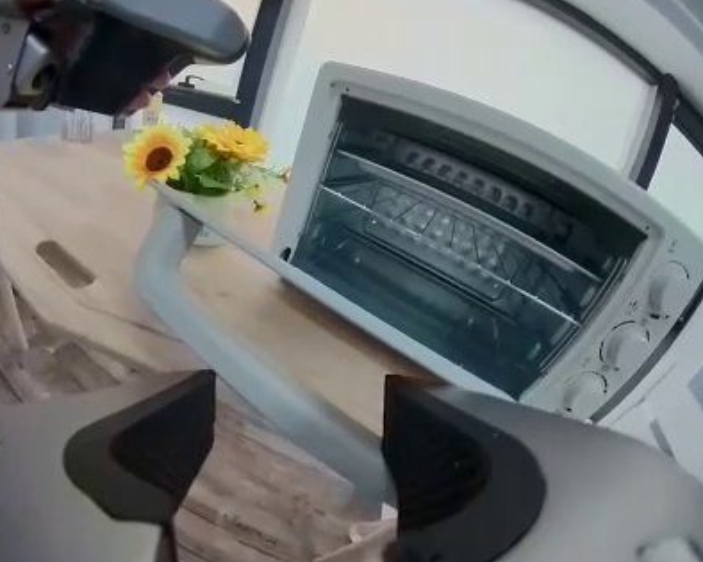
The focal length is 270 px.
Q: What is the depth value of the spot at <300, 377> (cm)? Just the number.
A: 25.0
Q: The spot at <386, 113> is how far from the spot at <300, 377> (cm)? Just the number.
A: 26.5
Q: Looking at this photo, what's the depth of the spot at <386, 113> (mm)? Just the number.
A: 229
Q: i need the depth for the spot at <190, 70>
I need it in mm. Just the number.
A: 965
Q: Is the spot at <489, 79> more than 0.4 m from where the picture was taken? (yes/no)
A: yes
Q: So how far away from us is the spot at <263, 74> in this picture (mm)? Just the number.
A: 879
